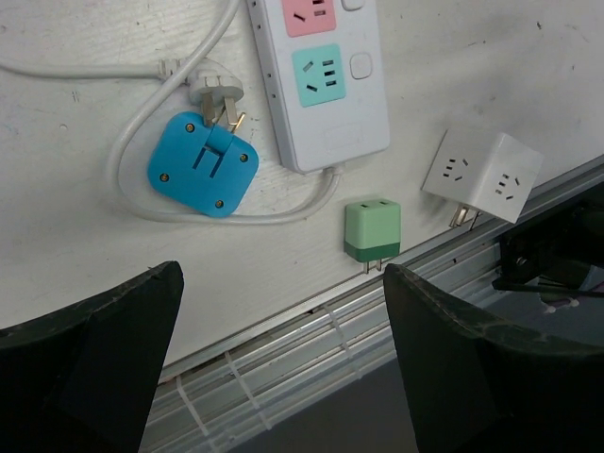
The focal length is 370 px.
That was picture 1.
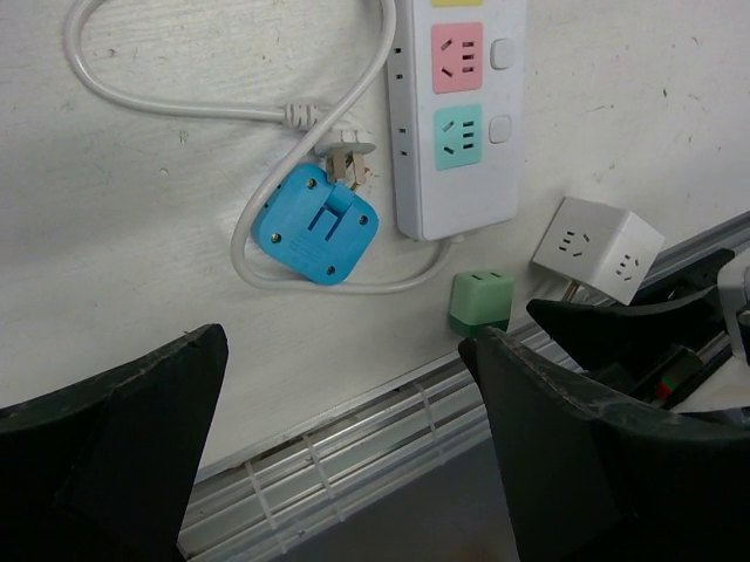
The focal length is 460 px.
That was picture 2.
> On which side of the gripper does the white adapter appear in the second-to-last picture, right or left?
right
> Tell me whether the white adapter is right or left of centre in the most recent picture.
right
